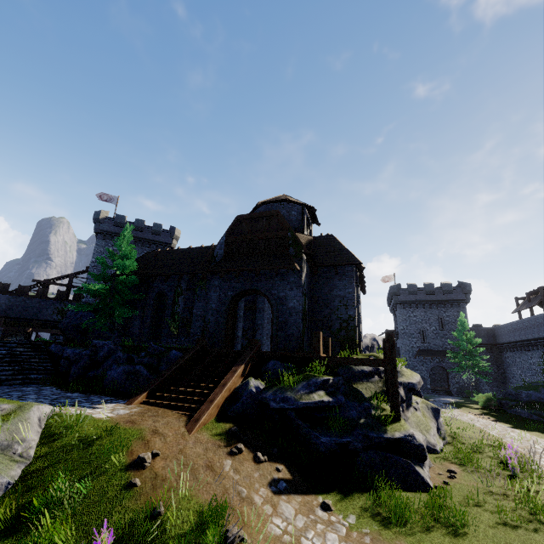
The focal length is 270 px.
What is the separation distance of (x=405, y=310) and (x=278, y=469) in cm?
4404

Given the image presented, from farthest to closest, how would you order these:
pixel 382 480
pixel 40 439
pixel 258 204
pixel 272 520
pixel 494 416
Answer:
pixel 494 416, pixel 258 204, pixel 382 480, pixel 40 439, pixel 272 520

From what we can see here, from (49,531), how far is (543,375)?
149ft

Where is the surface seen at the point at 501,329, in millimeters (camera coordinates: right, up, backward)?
(33812, -8438, -40000)

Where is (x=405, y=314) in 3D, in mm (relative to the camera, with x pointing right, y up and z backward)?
(22298, -7195, -45594)

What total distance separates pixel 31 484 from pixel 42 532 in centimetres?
159

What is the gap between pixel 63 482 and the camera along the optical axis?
576 centimetres

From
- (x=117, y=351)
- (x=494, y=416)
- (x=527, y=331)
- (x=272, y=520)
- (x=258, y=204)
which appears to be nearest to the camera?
(x=272, y=520)

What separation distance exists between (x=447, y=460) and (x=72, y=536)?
13379mm

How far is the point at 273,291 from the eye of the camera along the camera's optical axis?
16297mm

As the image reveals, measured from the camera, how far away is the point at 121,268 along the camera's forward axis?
68.1ft

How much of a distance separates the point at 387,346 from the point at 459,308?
41041 mm

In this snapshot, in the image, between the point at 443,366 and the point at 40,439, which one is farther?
the point at 443,366

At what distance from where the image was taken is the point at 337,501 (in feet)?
24.5

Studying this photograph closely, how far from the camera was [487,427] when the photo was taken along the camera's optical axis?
18562 millimetres

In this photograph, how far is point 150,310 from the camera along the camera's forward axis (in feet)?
74.3

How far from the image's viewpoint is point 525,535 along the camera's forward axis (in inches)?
262

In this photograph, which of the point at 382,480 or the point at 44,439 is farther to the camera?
the point at 382,480

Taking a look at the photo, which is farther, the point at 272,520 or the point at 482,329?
the point at 482,329

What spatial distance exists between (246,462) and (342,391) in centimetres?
488

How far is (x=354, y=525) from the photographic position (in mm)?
6641

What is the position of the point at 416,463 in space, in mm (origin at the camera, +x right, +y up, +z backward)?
(4949, -6546, -9289)

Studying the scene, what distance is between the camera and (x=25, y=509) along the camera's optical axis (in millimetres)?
5238
